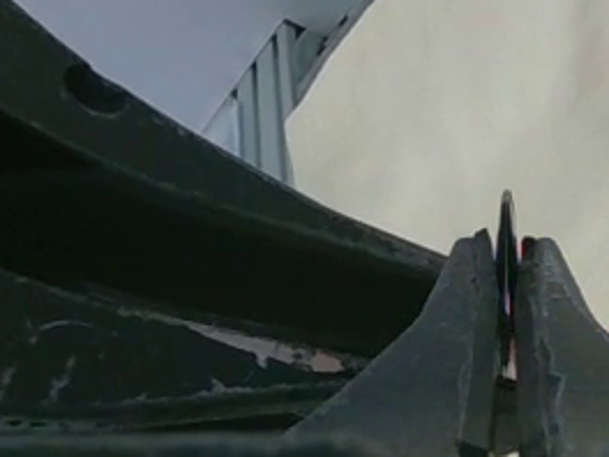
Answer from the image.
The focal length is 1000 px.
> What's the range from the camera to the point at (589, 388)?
Around 8.6 cm
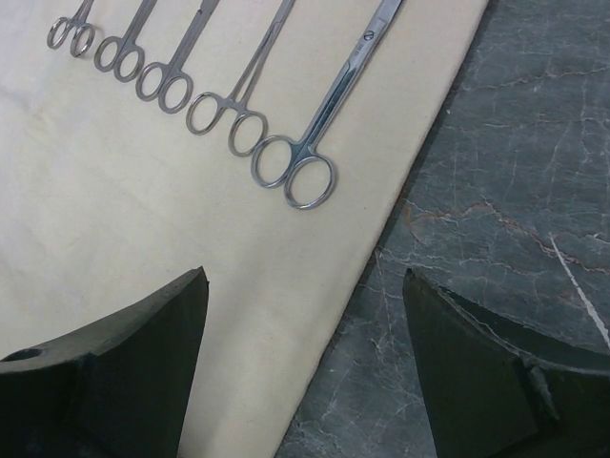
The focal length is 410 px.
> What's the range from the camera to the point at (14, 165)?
Around 33.2 cm
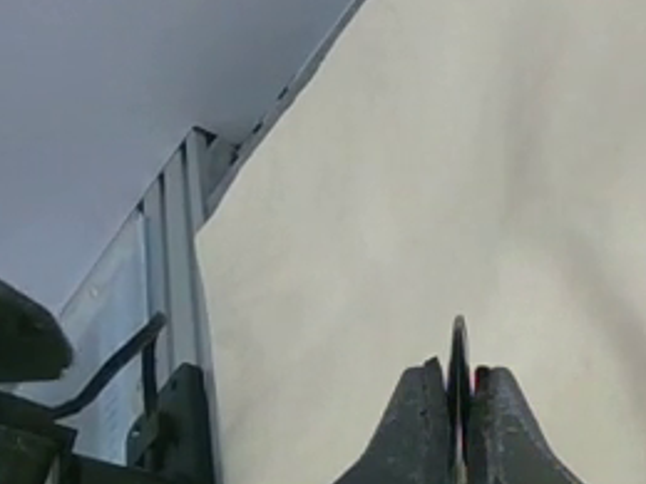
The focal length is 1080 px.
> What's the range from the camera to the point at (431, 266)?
Around 43.8 cm
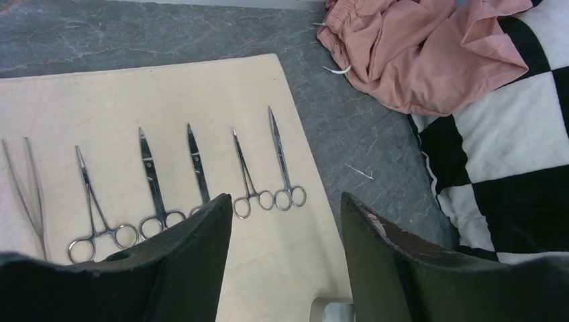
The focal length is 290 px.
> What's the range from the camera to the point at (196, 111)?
Around 39.0 cm
